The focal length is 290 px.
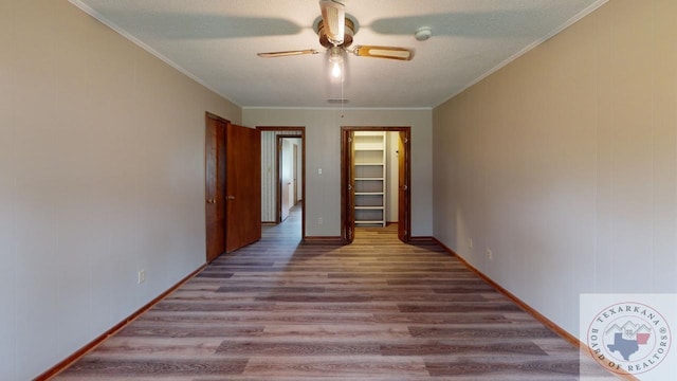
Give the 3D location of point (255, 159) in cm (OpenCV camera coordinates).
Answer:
(-143, -54, 504)

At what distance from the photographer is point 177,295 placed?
2.98 metres

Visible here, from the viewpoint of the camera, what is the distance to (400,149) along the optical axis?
5598 mm

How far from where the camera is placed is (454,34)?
238 cm

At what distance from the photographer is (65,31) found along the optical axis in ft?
6.14

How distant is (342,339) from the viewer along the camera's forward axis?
222 cm

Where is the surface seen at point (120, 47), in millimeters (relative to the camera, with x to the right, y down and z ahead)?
(-1747, -1146, 2340)

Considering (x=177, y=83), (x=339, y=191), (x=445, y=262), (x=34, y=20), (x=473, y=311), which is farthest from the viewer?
(x=339, y=191)

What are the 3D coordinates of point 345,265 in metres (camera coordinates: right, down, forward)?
(0.09, 1.01, 3.97)

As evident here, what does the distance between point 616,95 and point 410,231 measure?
368cm

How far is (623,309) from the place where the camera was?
6.02 feet

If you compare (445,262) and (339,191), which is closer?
(445,262)

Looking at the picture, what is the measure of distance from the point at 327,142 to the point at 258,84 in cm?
176

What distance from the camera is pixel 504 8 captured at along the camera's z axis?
2021 mm

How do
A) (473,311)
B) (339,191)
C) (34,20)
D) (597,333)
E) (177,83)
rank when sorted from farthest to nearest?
(339,191) > (177,83) > (473,311) > (597,333) > (34,20)

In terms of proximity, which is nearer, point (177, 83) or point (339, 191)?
point (177, 83)

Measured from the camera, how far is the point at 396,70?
3207mm

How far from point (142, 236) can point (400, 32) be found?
2.83 metres

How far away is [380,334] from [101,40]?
3.05 metres

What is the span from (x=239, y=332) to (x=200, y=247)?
1779 millimetres

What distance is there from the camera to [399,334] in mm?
2275

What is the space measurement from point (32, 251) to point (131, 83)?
58.7 inches

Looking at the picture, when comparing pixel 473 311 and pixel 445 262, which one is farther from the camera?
pixel 445 262
